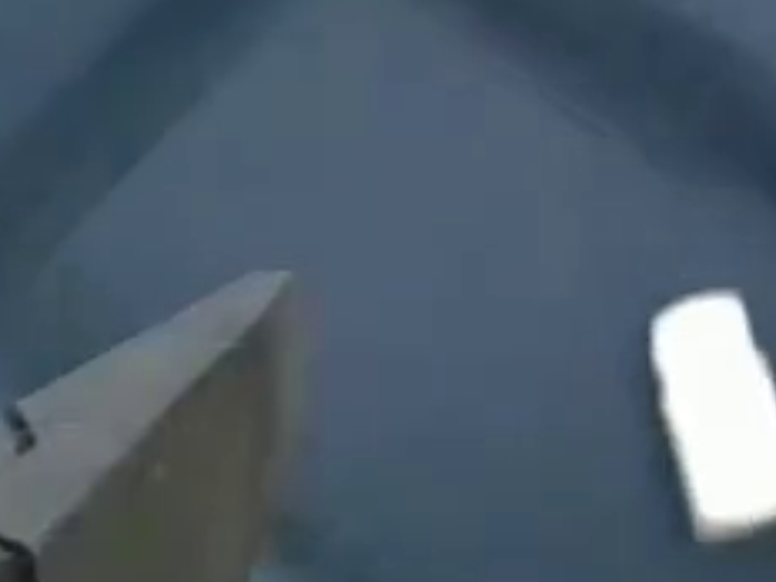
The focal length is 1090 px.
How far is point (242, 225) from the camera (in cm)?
40.7
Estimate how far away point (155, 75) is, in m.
0.416
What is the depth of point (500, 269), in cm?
40.9
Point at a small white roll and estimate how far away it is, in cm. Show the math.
Position in the image: (727, 416)
Opposite edges: (690, 295), (756, 530)
Size in the image = sqrt((756 - 690)**2 + (530 - 295)**2) = 244 px
Physical size ~ 8.6 cm
Depth = focal length * physical size / size in the image = 1090 * 8.6 / 244 = 38.4 cm
